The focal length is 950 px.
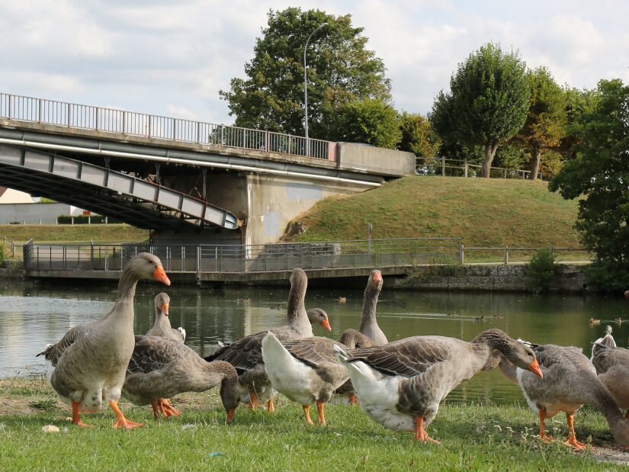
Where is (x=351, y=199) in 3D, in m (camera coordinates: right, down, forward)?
(2.96, -2.96, 77.61)

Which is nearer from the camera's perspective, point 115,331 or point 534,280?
point 115,331

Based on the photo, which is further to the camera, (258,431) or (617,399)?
(617,399)

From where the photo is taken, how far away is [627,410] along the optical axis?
12.6 meters

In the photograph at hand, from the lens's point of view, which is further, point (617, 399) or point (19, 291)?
point (19, 291)

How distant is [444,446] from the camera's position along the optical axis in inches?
360

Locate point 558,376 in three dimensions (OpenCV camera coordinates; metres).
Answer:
(2.83, 1.63, 11.07)

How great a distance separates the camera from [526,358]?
34.8 feet

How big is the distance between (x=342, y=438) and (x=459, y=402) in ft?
28.9

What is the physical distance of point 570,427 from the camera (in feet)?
37.9

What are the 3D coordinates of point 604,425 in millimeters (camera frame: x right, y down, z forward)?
(3927, 2576, 12938)

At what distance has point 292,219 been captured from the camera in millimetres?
73711

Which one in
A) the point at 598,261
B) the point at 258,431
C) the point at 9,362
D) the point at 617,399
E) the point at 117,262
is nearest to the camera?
the point at 258,431

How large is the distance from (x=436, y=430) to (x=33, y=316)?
105 feet

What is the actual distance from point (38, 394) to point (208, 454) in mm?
7637

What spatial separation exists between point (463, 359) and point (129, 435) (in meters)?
3.55

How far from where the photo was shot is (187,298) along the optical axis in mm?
52064

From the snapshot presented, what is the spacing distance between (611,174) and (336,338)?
27.9 metres

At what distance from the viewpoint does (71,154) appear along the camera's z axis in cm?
5537

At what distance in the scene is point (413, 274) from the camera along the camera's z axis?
56.3 meters

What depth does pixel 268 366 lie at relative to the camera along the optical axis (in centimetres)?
1100

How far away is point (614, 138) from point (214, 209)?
2697 centimetres

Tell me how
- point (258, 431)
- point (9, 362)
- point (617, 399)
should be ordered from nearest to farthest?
1. point (258, 431)
2. point (617, 399)
3. point (9, 362)
